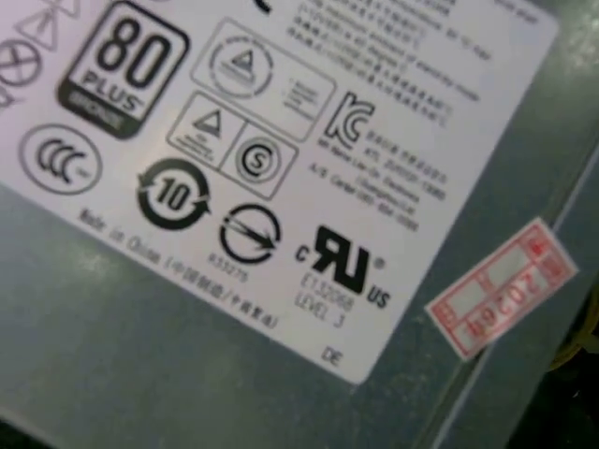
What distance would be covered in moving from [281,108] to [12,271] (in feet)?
0.10

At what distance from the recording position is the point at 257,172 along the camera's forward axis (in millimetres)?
36

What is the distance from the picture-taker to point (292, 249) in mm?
36

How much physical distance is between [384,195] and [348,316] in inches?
0.49

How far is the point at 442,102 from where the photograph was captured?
37mm

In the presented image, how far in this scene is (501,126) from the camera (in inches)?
1.47

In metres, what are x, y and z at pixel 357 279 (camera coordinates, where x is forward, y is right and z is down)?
(0.036, 0.006, 0.005)

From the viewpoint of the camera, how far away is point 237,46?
36mm

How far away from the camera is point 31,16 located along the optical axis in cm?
3.5

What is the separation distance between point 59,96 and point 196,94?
0.043 feet

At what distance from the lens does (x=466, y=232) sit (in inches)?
1.45

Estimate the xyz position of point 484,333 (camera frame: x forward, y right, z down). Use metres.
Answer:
(0.037, 0.019, 0.010)

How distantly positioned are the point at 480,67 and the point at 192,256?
35 millimetres

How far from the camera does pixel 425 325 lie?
37 millimetres

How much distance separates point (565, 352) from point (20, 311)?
0.458 ft

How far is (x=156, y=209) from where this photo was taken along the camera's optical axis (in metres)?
0.04

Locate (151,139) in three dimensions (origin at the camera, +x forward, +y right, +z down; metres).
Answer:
(0.036, -0.014, -0.009)
